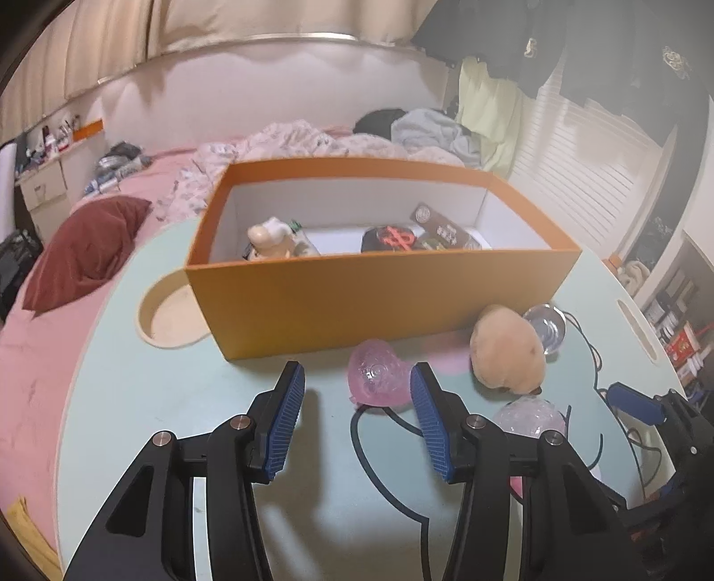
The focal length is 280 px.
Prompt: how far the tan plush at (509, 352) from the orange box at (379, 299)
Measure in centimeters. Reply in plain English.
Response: Just about 7 centimeters.

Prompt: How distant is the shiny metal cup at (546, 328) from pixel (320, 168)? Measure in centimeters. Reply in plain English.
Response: It's about 20 centimeters.

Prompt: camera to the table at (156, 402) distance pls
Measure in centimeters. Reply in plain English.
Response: Approximately 11 centimeters.

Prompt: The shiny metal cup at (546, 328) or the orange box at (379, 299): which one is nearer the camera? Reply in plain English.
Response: Going with the orange box.

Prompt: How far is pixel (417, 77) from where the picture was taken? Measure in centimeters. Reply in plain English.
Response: Close to 104 centimeters.

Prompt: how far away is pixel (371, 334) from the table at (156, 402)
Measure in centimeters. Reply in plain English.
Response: roughly 13 centimeters

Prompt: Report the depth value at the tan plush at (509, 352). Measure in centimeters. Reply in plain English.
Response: Close to 12 centimeters.

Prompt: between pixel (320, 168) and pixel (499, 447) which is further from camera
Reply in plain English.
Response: Pixel (320, 168) is the more distant one.

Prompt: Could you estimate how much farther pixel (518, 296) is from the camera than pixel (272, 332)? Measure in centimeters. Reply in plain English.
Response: By about 3 centimeters.

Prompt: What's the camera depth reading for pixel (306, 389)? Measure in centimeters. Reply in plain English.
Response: Around 13 centimeters.

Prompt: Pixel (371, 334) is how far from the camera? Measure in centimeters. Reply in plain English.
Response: The depth is 15 centimeters.

